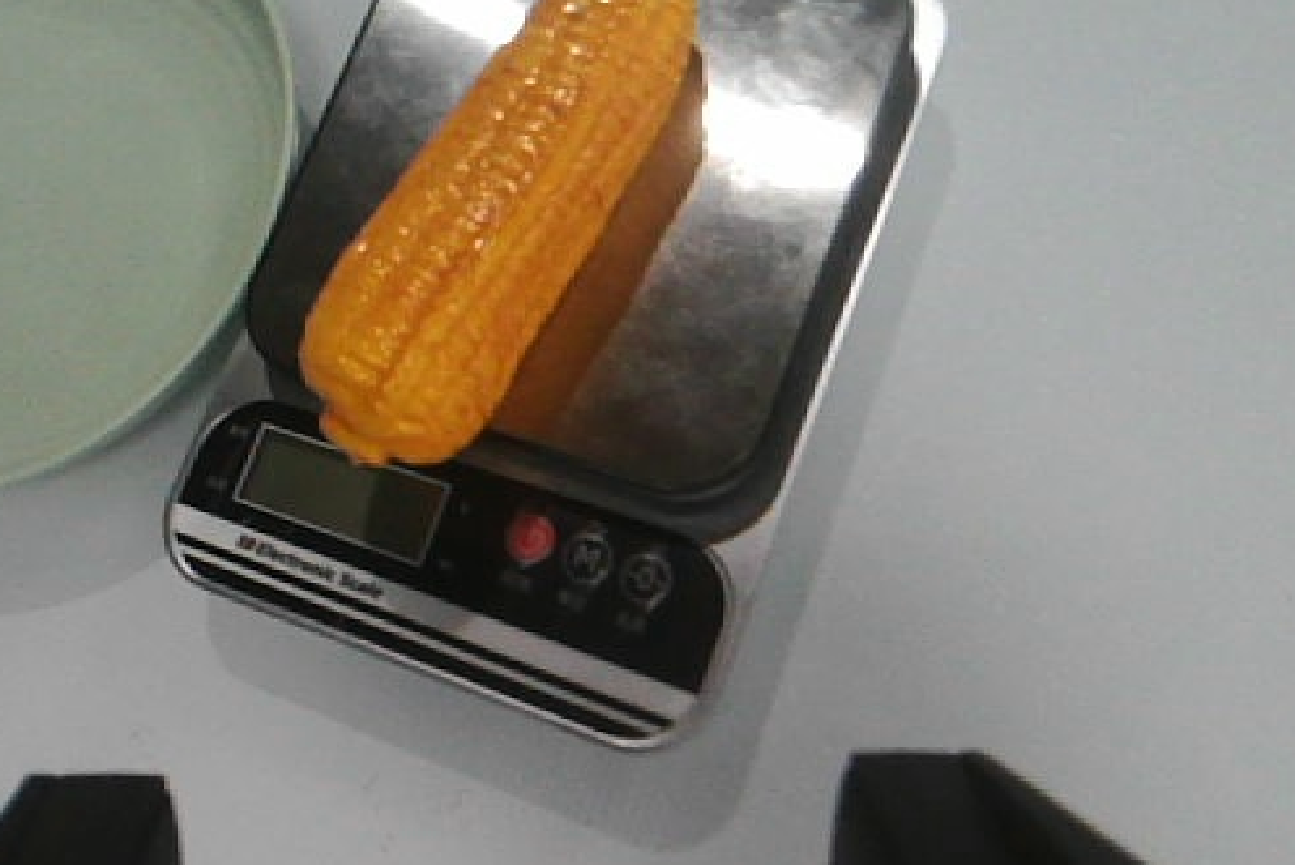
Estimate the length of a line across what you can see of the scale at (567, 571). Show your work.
Actual span ≈ 14.3 cm
Opposite edges: (294, 185), (823, 381)
Span in pixels = sqrt((823 - 294)^2 + (381 - 185)^2) = 564 px
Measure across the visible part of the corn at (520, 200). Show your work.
Actual span ≈ 4.4 cm
Opposite edges: (426, 144), (594, 245)
Span in pixels = sqrt((594 - 426)^2 + (245 - 144)^2) = 196 px
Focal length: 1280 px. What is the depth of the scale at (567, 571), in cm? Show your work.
Distance from the camera = focal length * actual span / span in pixels = 1280 * 14.3 / 564 = 32.5 cm
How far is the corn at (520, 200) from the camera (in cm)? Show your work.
Distance from the camera = focal length * actual span / span in pixels = 1280 * 4.4 / 196 = 28.7 cm
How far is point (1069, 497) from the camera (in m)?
0.30
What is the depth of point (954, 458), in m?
0.31
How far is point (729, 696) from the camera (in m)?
0.31
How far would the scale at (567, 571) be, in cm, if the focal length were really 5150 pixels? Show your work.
Distance from the camera = focal length * actual span / span in pixels = 5150 * 14.3 / 564 = 130.6 cm
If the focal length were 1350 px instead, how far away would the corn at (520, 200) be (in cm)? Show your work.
Distance from the camera = focal length * actual span / span in pixels = 1350 * 4.4 / 196 = 30.3 cm
